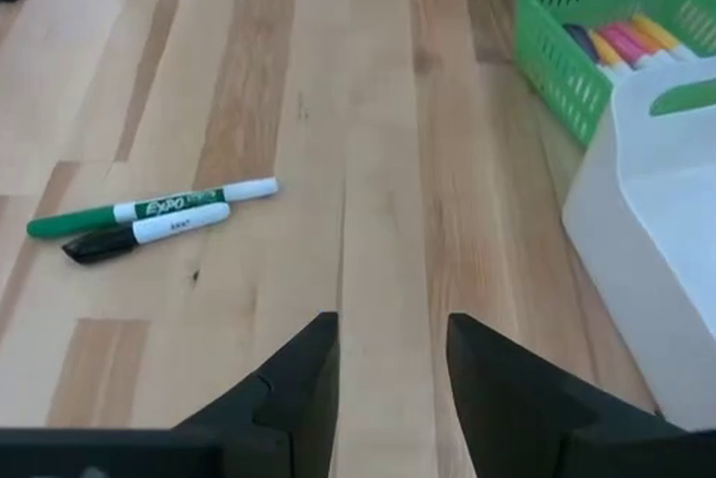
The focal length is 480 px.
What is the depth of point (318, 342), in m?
0.09
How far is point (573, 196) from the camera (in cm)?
24.1
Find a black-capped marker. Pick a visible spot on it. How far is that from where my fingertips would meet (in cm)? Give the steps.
Where the fingertips would meet: pixel (393, 328), depth ~ 10.9 cm
Black-capped marker: pixel (145, 231), depth ~ 25.3 cm
Ahead = object depth - fingertip depth = 25.3 - 10.9 = 14.4 cm
Right of the fingertips ~ -11.7 cm
Down from the fingertips ~ -2.7 cm
Total distance = sqrt(ahead**2 + right**2 + down**2) = sqrt(14.4**2 + (-11.7)**2 + (-2.7)**2) = 18.7 cm
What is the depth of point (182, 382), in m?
0.22
